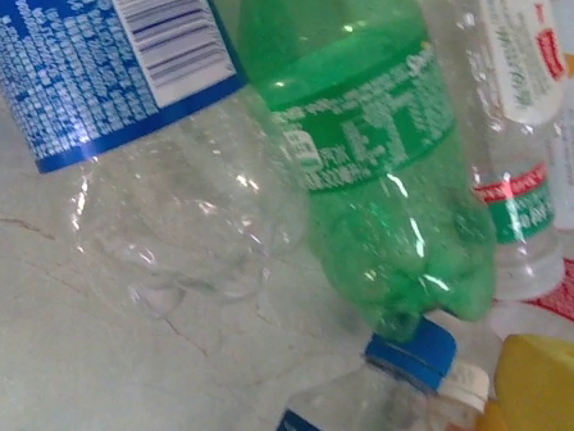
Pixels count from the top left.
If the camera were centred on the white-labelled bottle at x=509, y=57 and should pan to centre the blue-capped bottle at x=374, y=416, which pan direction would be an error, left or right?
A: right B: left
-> A: right
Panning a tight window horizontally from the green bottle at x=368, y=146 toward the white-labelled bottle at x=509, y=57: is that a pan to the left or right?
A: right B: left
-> A: right
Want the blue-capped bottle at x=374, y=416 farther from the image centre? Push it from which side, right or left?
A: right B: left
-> B: left
